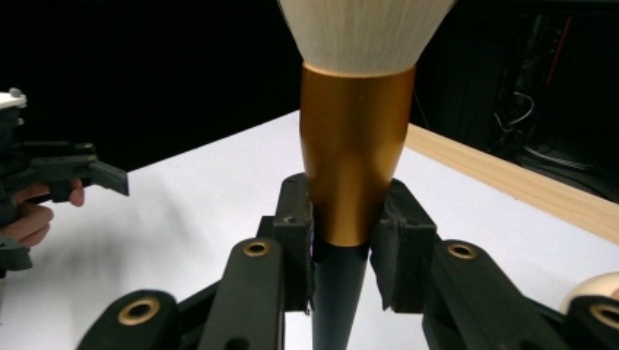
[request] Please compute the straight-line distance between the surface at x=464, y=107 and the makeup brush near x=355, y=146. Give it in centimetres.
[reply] approx 141.5 cm
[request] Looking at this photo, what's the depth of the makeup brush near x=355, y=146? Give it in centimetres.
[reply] It's about 7.0 cm away.
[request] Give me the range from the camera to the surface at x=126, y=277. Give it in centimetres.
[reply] Depth: 32.3 cm.
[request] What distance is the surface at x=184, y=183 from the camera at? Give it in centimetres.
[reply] About 45.5 cm.
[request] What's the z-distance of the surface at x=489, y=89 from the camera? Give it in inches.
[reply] Looks like 47.7 in.
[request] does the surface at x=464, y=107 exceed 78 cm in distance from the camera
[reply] yes
